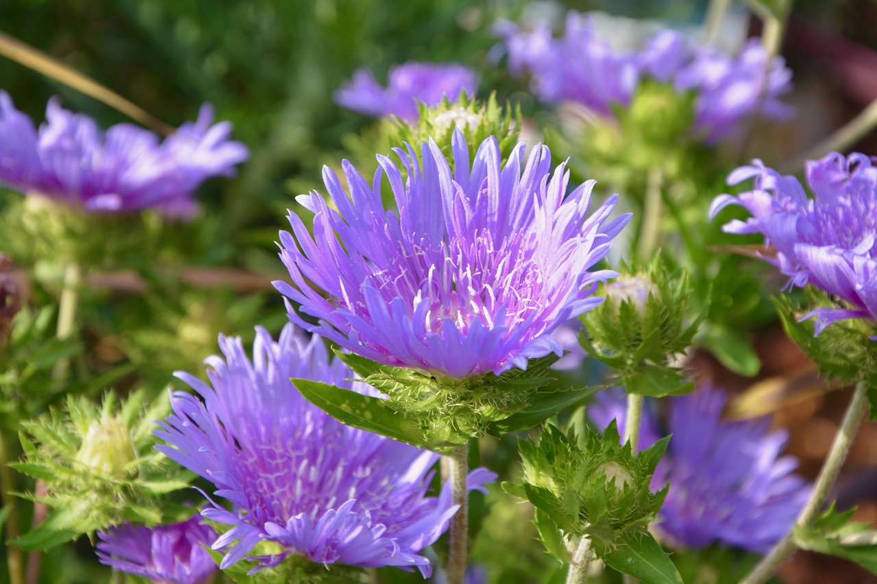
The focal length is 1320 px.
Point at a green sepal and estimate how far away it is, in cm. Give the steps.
Position in the image: (366, 413)
Opposite edges: (290, 380), (460, 444)
Apparent size = √((460 − 290)² + (444 − 380)²) = 182 px
Physical size ≈ 3.6 cm
Distance = focal length × physical size ÷ apparent size = 1320 × 3.6 ÷ 182 = 26.1 cm
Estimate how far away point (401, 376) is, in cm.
26.0
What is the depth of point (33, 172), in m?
0.384
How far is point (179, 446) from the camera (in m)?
0.263
